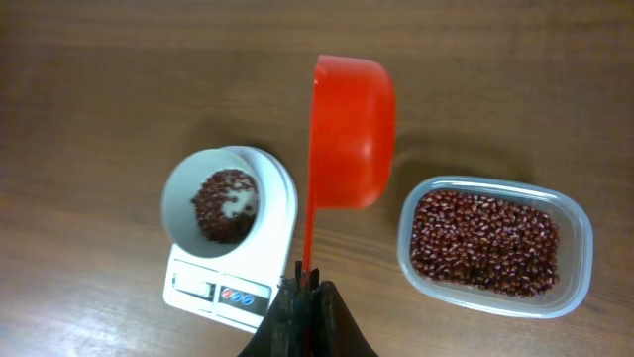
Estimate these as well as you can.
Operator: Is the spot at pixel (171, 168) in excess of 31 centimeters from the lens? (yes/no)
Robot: yes
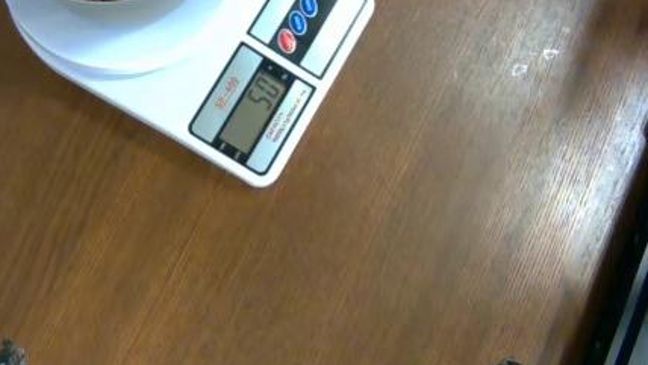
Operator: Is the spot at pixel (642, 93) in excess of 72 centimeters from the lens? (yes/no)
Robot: no
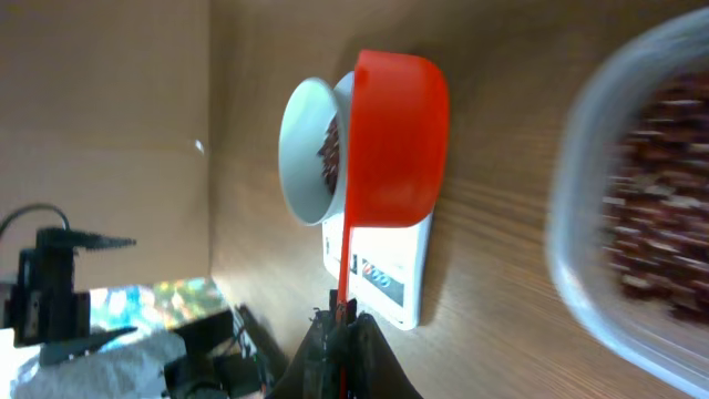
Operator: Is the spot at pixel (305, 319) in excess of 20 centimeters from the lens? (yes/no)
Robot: yes
